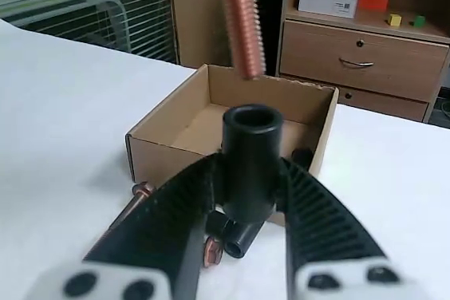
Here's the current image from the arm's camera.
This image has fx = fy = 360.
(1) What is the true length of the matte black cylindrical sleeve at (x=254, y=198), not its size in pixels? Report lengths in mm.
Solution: 41 millimeters.
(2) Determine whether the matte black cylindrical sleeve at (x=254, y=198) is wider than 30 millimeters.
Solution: No.
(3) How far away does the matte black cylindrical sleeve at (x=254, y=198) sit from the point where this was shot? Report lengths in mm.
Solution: 119 millimeters.
